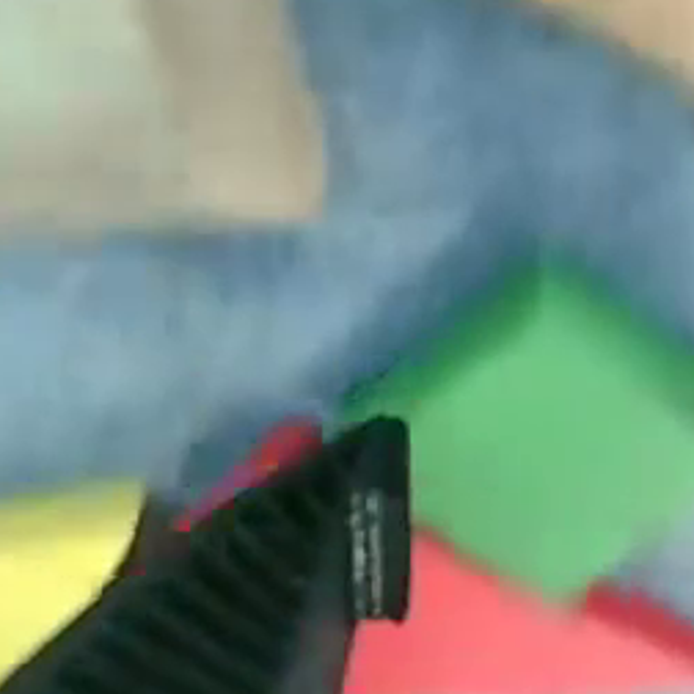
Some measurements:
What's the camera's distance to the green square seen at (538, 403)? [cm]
12.6 centimetres.
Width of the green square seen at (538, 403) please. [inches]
1.4 inches.
